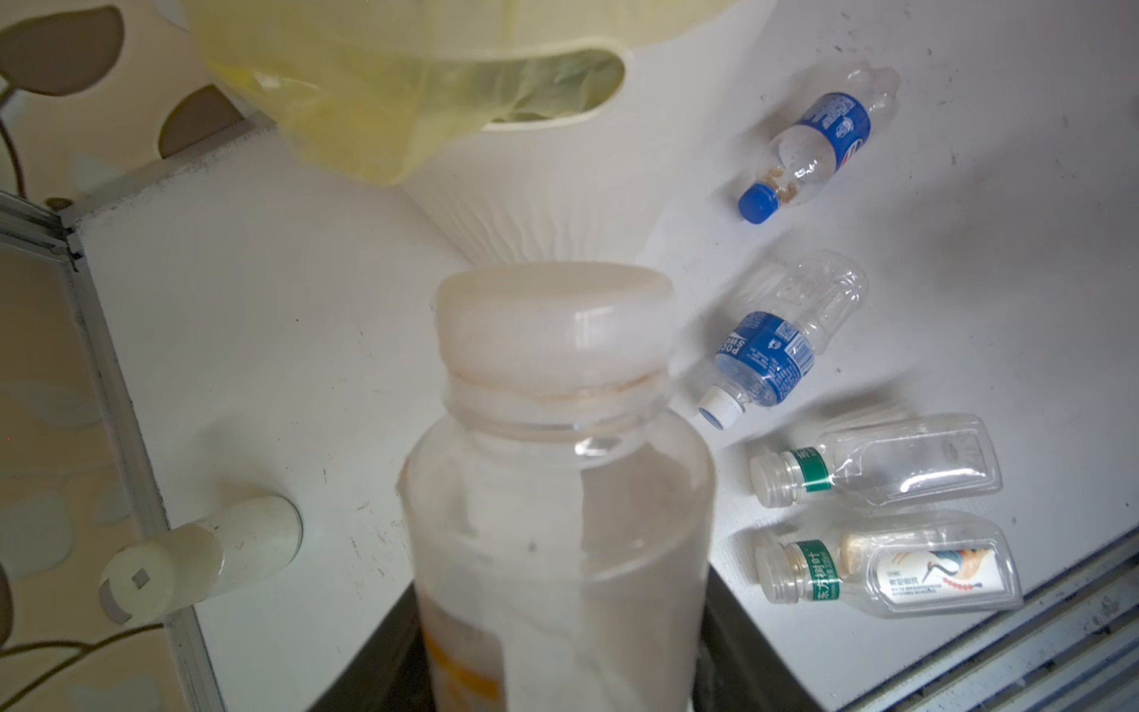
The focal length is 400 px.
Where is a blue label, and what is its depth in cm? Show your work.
Position in the image: (836, 114)
Edge pixels: (817, 99), (858, 148)
Span in the image = √((858 − 817)² + (148 − 99)²) = 64 px
Actual span ≈ 5.3 cm
Depth = focal length × actual span / span in the image = 400 × 5.3 / 64 = 33.1 cm
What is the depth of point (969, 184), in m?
0.38
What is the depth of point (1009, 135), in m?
0.39
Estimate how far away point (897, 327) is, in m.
0.37
